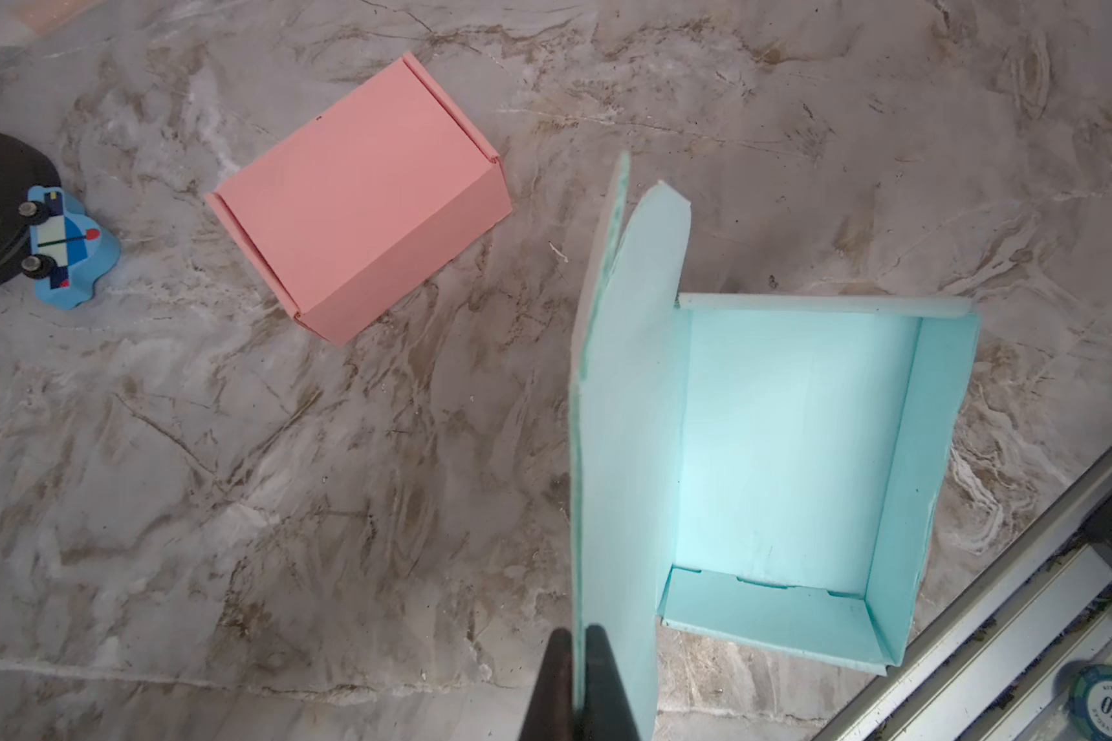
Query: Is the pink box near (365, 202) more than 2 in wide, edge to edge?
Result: Yes
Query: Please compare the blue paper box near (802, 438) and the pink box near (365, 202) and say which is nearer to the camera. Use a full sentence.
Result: Between the pink box near (365, 202) and the blue paper box near (802, 438), the nearer to the camera turns out to be the blue paper box.
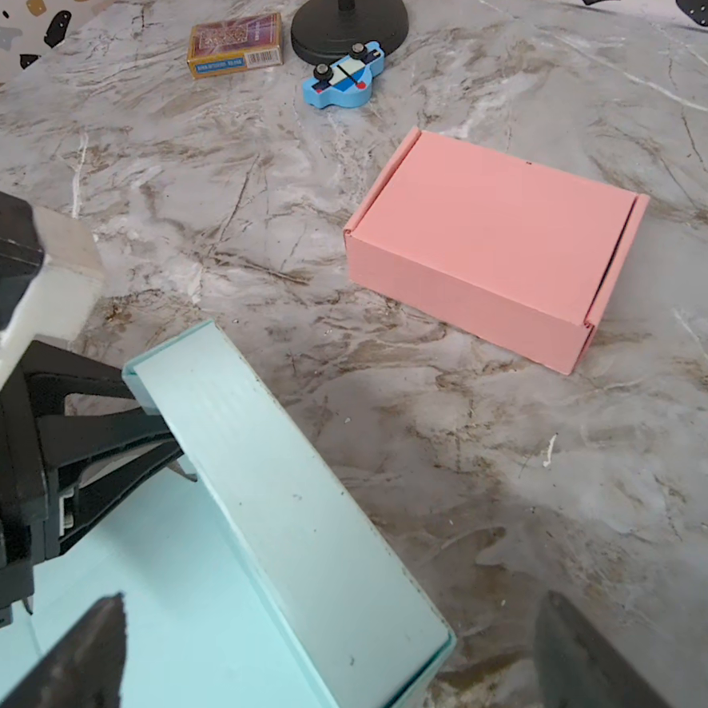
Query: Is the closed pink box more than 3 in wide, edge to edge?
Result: Yes
